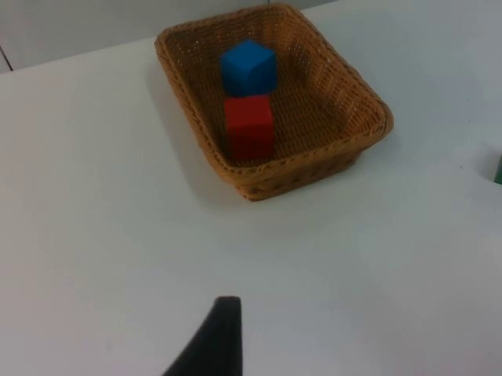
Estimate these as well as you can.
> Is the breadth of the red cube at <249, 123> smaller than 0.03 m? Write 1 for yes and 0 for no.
0
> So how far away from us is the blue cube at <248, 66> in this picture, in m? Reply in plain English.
0.571 m from the camera.
